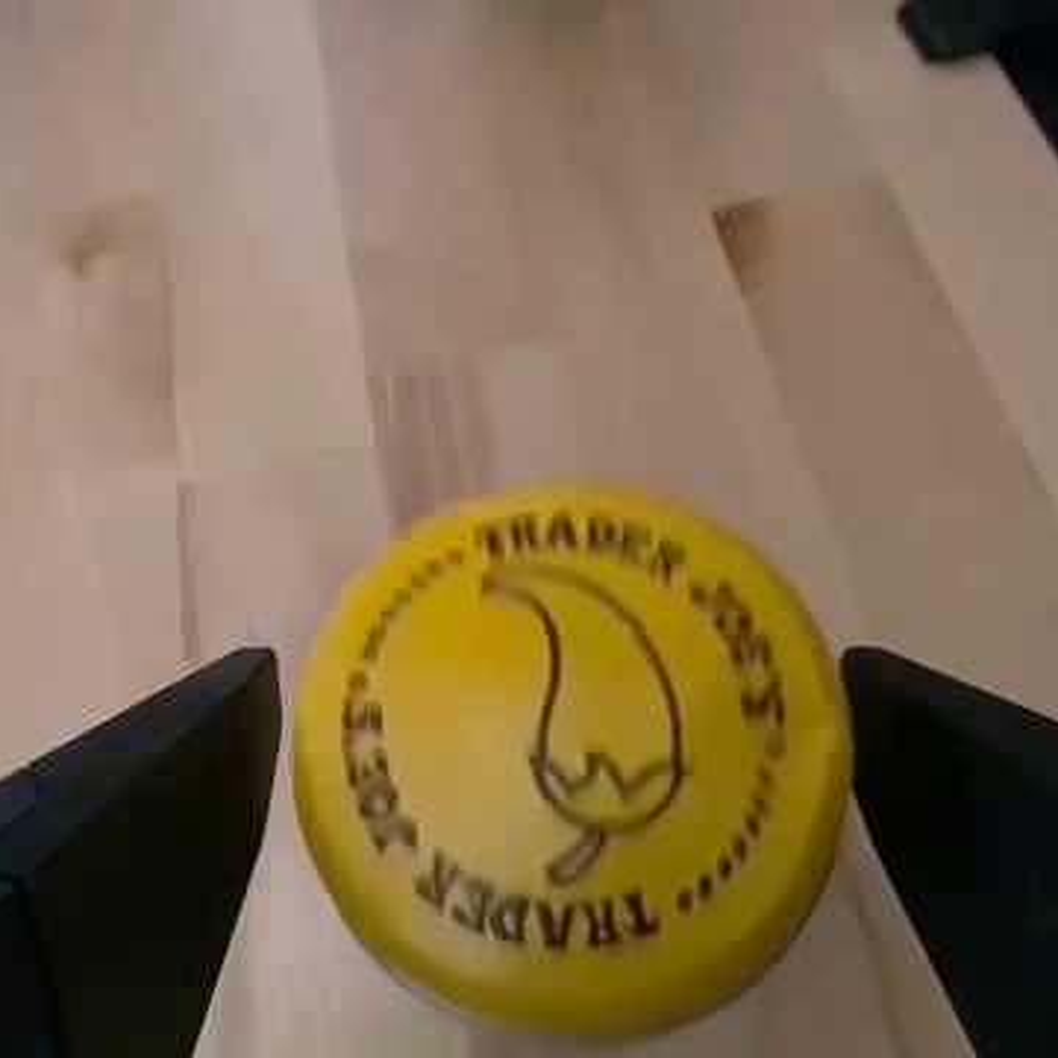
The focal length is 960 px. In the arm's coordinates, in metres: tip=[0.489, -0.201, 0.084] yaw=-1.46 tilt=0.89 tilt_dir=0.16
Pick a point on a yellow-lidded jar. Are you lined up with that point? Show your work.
Yellow-lidded jar: at (568, 756)
Where the gripper would land if it went straight down: (554, 705)
Error right in the image ≈ 0.000 m
Error up in the image ≈ -0.016 m
Image right, in the arm's axes = (cos(yaw), sin(yaw)) = (cos(-1.46), sin(-1.46)) = (0.111, -0.994)
Image up, in the arm's axes = (-sin(yaw), cos(yaw)) = (0.994, 0.111)
Move = error right * image right + error up * image up = 0.000 * (0.111, -0.994) + (-0.016) * (0.994, 0.111) = (-0.016, -0.002) m
New position = tip + move = (0.489, -0.201) + (-0.016, -0.002) = (0.473, -0.203) m
Distance to move = sqrt((-0.016)^2 + (-0.002)^2) = 0.016 m
Lined up (within 0.02 m)? 0.016 < 0.02, so yes
